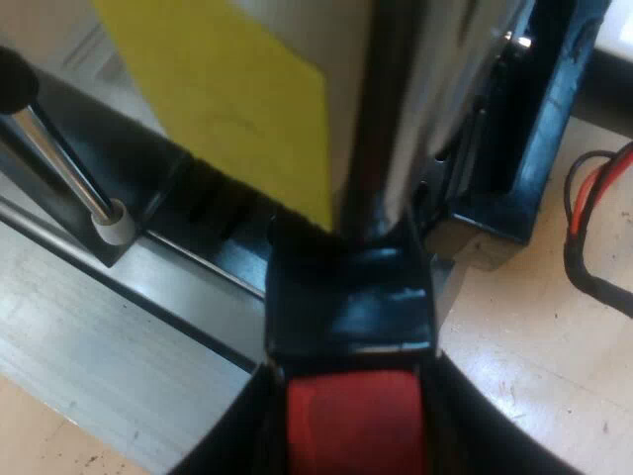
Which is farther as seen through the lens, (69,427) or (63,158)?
(69,427)

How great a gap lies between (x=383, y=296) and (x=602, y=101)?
10.7cm

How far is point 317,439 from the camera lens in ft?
0.285

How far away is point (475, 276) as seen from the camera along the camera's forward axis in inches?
12.18

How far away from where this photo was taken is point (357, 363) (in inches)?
3.49

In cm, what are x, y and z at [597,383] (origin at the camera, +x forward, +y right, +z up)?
(29.3, 13.2, -6.3)

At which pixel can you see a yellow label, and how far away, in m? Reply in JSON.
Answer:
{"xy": [237, 109], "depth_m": 0.062}

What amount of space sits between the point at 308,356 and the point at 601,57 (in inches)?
4.43

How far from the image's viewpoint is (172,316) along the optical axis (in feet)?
0.823

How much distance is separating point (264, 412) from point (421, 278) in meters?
0.032

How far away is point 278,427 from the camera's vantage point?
0.099 m

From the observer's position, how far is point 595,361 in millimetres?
297

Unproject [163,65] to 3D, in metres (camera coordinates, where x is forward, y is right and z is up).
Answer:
(0.062, -0.016, 0.019)

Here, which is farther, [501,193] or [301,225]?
[501,193]

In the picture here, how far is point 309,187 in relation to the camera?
70mm

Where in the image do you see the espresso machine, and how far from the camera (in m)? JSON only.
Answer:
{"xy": [129, 336], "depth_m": 0.248}

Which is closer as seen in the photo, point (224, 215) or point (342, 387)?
point (342, 387)

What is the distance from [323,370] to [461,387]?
0.023 meters

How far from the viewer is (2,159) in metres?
0.185
